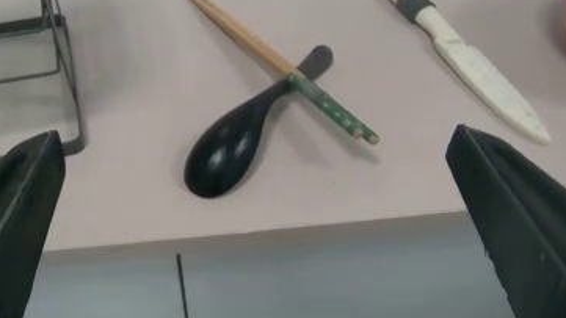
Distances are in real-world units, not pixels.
pixel 507,21 to pixel 504,124 straight line:
14.5 centimeters
pixel 507,21 depth estimate:
48.0 centimeters
pixel 298,265 observed depth:
35.8 centimeters
